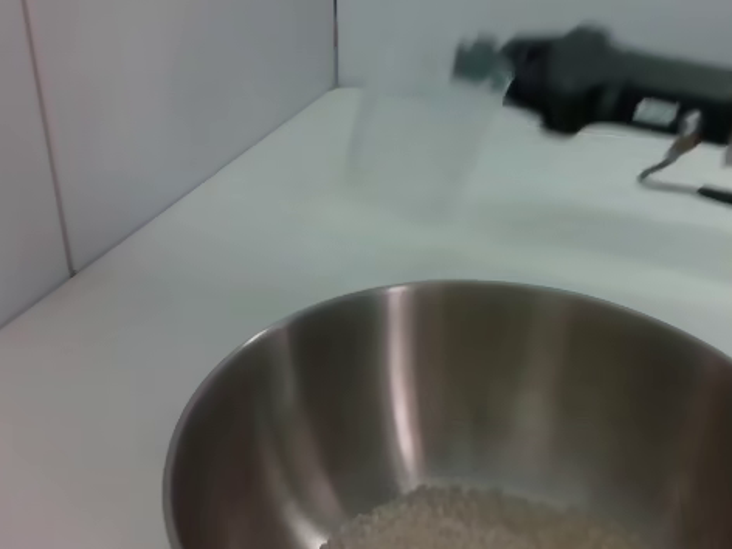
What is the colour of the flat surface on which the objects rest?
White
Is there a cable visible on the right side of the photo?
Yes, there is.
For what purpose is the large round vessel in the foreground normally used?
Holding or mixing food
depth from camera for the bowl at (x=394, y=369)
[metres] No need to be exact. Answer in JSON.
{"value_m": 0.42}
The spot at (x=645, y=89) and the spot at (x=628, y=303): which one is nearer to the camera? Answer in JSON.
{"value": "spot at (x=645, y=89)"}
